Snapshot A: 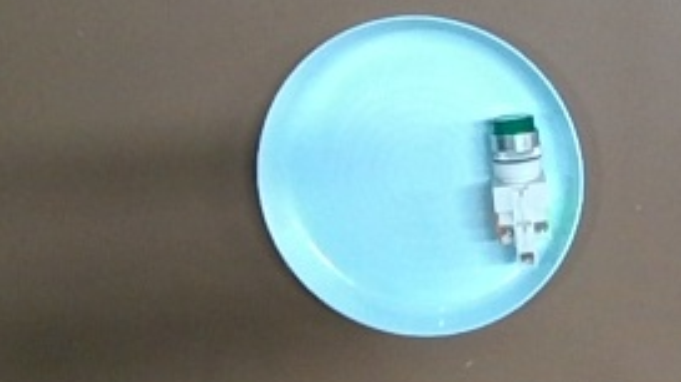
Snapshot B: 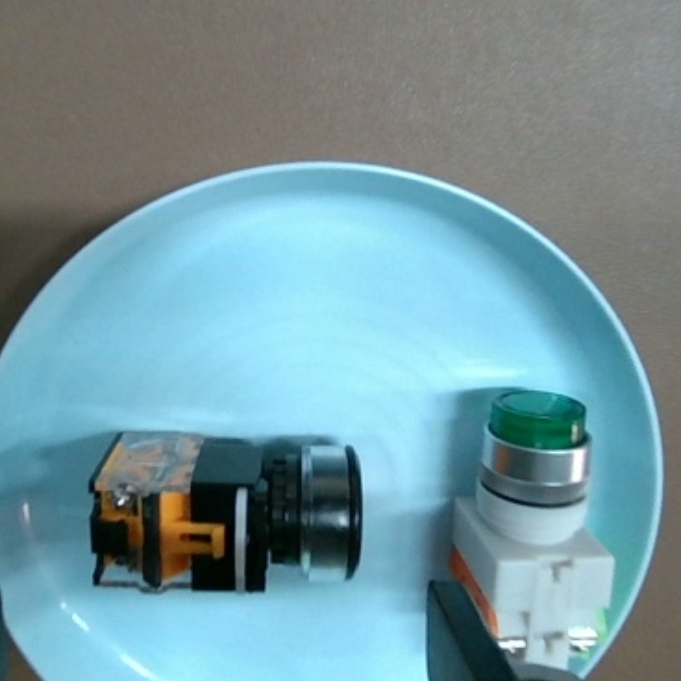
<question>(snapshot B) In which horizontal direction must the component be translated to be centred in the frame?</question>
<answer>Right</answer>
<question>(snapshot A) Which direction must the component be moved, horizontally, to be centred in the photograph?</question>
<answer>Left</answer>
